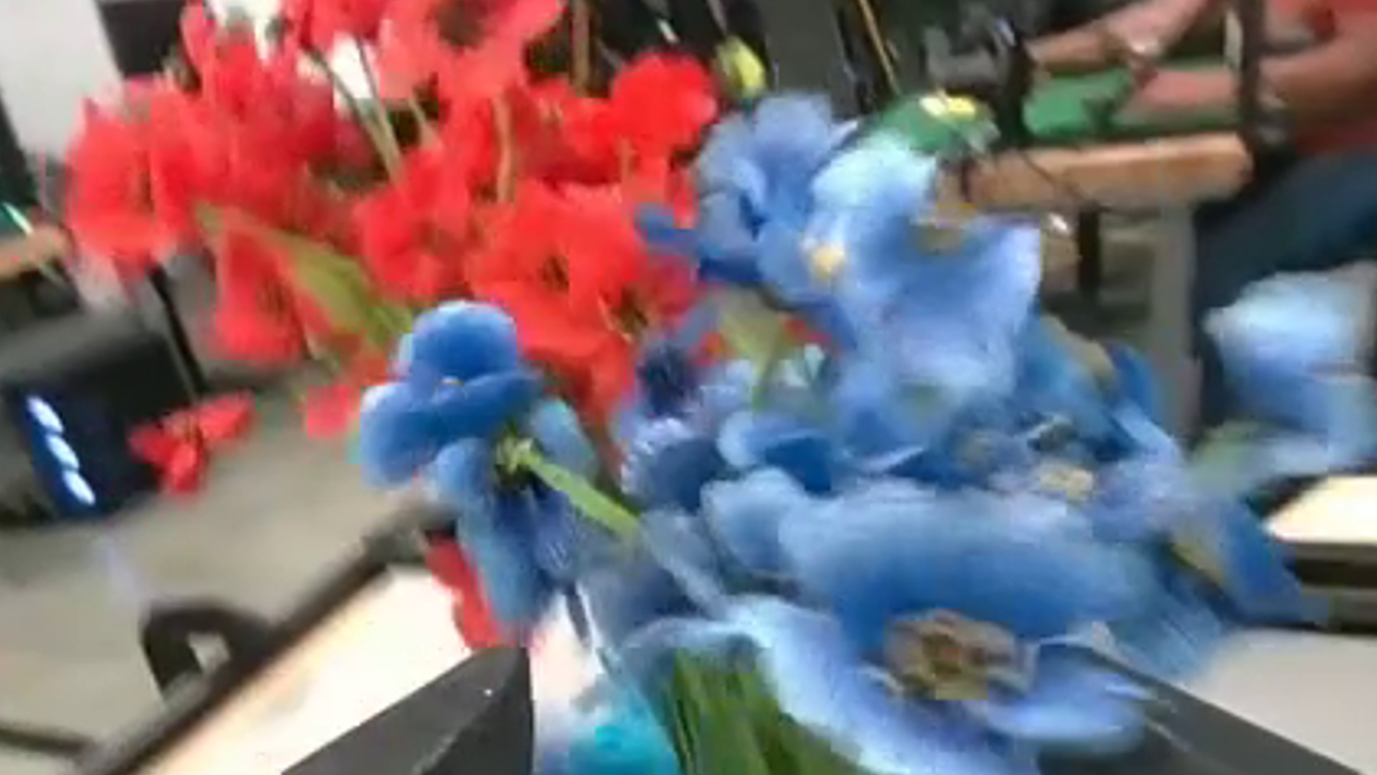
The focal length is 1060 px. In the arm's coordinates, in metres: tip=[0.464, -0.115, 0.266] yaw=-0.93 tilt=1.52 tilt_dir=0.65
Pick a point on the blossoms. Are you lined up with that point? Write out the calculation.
Blossoms: at (901, 537)
Where the gripper would land if lowered straight down: (782, 698)
Offset right in the image ≈ 0.013 m
Offset up in the image ≈ 0.003 m
Image right, in the arm's axes = (cos(yaw), sin(yaw)) = (cos(-0.93), sin(-0.93)) = (0.598, -0.802)
Image up, in the arm's axes = (-sin(yaw), cos(yaw)) = (0.802, 0.598)
Move = offset right · image right + offset up · image up = 0.013 · (0.598, -0.802) + 0.003 · (0.802, 0.598) = (0.010, -0.009) m
Goal = tip + move = (0.464, -0.115) + (0.010, -0.009) = (0.474, -0.124) m
Distance to move = √(0.010² + (-0.009)²) = 0.013 m
Lined up (within 0.02 m)? 0.013 < 0.02, so yes
